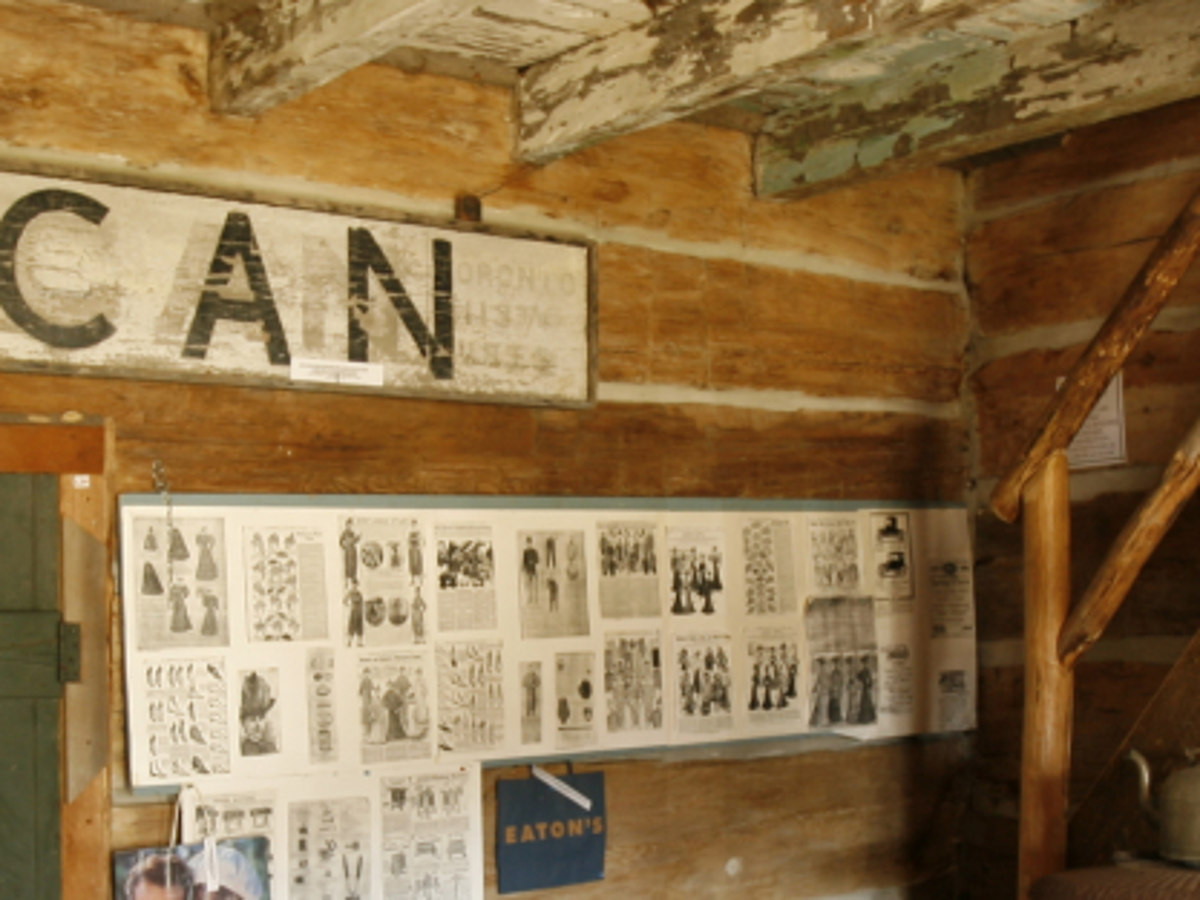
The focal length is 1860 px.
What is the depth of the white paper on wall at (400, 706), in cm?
414.5
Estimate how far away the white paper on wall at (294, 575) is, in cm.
397.7
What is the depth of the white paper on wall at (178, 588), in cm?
382.2
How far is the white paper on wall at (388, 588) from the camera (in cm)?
412.9
